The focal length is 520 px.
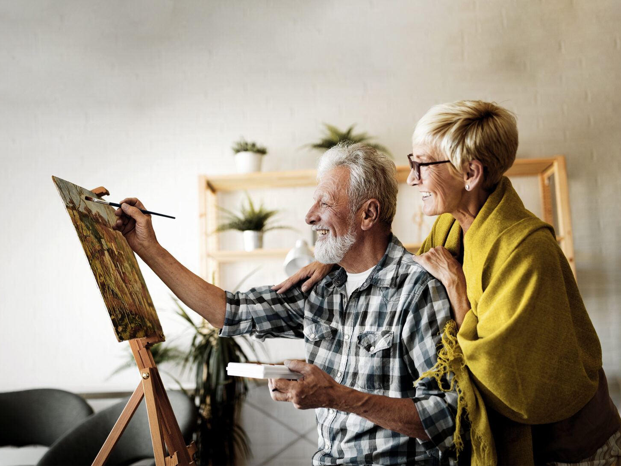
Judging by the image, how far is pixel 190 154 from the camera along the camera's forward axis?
339 centimetres

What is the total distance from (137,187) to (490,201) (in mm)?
2532

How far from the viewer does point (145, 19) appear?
3.42 meters

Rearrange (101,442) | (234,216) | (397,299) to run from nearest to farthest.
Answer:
(397,299) < (101,442) < (234,216)

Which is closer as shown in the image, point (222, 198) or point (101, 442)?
point (101, 442)

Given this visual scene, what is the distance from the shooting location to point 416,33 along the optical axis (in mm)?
3289

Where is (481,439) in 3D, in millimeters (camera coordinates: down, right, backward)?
(496, 410, -1256)

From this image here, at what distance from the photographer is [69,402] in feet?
9.29

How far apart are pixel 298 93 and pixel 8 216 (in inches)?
80.6

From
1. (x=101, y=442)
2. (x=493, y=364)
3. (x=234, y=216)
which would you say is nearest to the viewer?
(x=493, y=364)

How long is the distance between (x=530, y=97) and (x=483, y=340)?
96.4 inches

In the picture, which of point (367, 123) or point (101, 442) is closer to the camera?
point (101, 442)

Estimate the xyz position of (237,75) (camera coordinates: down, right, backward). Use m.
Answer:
(-1.03, -0.48, -3.41)

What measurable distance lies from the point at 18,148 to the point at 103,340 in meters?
1.41

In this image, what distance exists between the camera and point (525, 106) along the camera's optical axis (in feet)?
10.4

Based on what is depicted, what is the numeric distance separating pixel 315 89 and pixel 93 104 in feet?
4.84

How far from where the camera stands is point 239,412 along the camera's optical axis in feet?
9.98

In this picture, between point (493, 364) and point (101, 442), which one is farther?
point (101, 442)

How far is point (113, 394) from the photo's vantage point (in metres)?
3.17

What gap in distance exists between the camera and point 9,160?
3468 millimetres

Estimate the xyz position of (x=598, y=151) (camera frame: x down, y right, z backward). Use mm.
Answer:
(-480, 1709, -3093)

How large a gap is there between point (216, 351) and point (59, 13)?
248 cm

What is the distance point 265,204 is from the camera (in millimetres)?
3246
